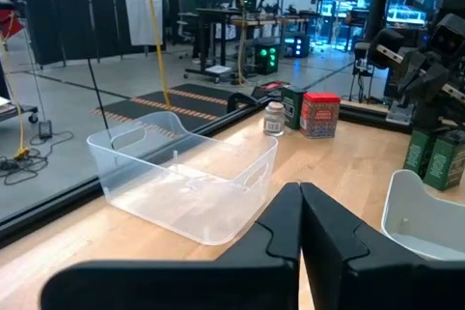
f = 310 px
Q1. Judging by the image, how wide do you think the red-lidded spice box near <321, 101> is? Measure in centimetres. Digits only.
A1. 7.4

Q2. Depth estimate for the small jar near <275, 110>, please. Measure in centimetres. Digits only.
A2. 59.6

